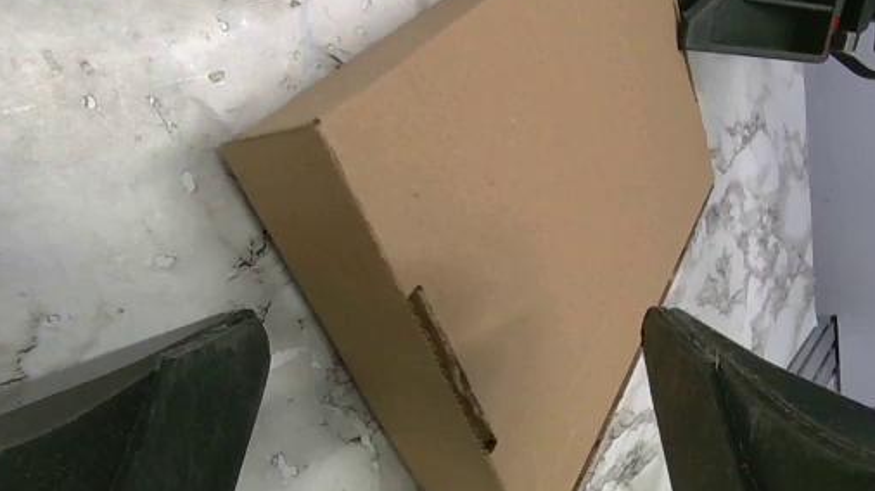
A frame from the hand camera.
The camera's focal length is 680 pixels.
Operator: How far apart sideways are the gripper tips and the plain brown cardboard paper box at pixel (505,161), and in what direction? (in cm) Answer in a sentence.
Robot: Measured left/right from the fingertips, the plain brown cardboard paper box at pixel (505,161) sits 1.2cm right.
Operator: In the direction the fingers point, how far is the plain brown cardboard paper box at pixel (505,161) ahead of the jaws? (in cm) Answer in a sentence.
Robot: Along the gripper's pointing direction, the plain brown cardboard paper box at pixel (505,161) lies ahead of the fingertips by 4.3cm.
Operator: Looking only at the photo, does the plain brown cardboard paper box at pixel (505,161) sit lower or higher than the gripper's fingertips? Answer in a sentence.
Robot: In the photo, the plain brown cardboard paper box at pixel (505,161) appears higher than the gripper's fingertips.
